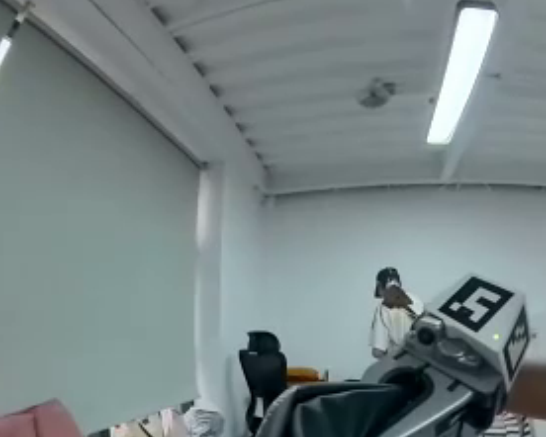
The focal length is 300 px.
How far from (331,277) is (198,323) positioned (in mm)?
1475

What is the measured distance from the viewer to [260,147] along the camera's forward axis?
3144 mm

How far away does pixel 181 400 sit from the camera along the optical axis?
6.032 ft

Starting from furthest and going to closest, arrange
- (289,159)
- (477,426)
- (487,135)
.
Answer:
(289,159), (487,135), (477,426)

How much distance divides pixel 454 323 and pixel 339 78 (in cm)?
231.5

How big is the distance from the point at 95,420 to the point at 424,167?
353.7cm

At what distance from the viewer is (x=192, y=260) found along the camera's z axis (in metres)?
2.408

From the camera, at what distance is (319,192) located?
3488 millimetres

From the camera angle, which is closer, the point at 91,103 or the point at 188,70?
the point at 91,103

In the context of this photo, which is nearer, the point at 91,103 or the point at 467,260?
the point at 91,103

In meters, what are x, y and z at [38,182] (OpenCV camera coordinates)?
(-1.083, -0.239, 1.260)

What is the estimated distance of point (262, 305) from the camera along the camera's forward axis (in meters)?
3.119

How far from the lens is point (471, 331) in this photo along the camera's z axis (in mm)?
226

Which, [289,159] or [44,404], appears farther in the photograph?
[289,159]

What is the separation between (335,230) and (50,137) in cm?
264.1

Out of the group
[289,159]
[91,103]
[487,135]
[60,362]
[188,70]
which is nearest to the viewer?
[60,362]

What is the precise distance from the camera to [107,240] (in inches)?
63.19

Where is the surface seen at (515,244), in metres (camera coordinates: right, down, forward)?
(2.481, 0.091, 2.632)

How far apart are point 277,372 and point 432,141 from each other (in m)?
2.130

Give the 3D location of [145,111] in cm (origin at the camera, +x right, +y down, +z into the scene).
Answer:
(-85.6, -76.9, 206.0)

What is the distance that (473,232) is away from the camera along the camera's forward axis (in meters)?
2.807

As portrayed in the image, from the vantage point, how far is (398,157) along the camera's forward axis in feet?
10.056

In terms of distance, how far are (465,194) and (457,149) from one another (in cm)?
71.3
